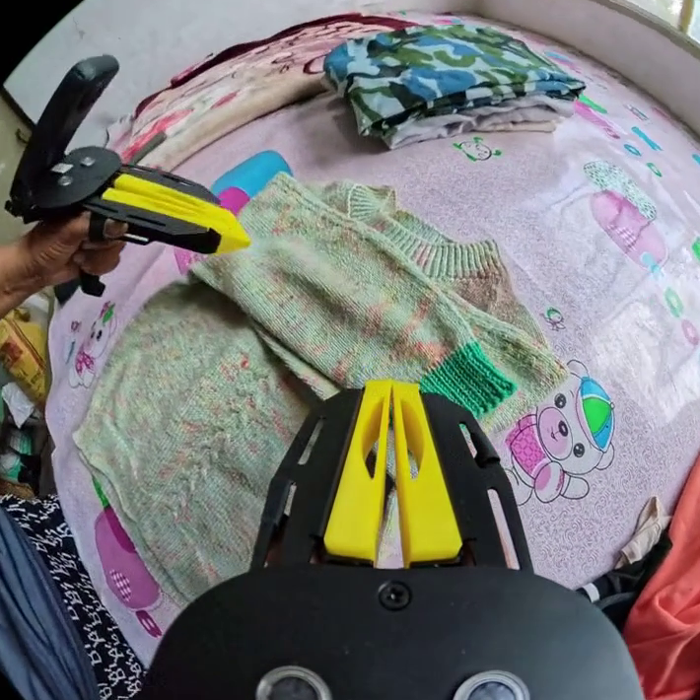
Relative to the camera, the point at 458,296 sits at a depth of 10.9 inches.
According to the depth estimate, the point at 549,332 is 10.4 inches from the camera.
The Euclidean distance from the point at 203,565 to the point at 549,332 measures 19.2 inches.
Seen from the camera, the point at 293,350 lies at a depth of 10.9 inches.
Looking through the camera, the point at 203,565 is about 9.5 inches away.
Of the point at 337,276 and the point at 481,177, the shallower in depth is the point at 337,276.
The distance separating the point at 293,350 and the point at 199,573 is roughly 11.4 inches.
